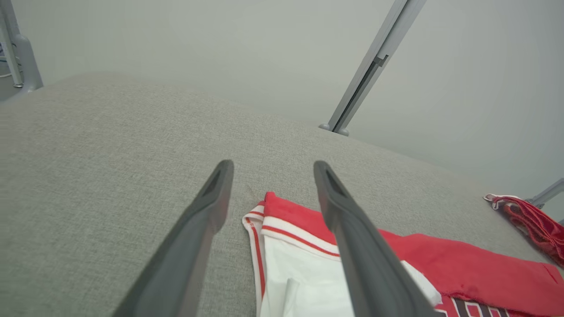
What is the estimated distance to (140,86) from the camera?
36.2 cm

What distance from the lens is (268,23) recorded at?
0.57 meters

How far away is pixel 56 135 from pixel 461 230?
21.12 inches

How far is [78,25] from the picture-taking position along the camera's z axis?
1.898 feet

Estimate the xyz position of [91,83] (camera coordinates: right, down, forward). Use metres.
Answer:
(-0.302, -0.109, 0.331)

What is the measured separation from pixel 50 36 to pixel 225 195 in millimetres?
913

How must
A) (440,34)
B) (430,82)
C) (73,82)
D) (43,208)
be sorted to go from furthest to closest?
(430,82) → (440,34) → (73,82) → (43,208)

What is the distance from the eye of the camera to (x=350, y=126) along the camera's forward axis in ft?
2.56

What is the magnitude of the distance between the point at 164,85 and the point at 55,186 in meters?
0.26

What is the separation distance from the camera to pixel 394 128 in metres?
0.77

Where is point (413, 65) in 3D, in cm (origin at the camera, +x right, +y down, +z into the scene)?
(39.2, -25.8, 63.2)

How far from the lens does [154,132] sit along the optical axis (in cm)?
27.3

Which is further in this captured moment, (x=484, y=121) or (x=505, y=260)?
(x=484, y=121)

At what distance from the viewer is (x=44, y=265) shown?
13.9 cm

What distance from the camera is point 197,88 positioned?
0.69 m

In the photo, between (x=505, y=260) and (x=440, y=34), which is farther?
(x=440, y=34)

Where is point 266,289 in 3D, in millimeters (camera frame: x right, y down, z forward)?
(-11, 104, 161)

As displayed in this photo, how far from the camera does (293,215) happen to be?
0.698ft

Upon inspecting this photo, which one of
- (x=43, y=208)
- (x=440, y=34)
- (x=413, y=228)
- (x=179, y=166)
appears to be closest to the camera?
(x=43, y=208)

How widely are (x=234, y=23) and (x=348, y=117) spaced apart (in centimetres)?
46.0

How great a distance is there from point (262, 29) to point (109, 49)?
465 mm

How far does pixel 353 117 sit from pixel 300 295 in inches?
26.59

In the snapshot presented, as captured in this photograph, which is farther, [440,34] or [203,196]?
[440,34]
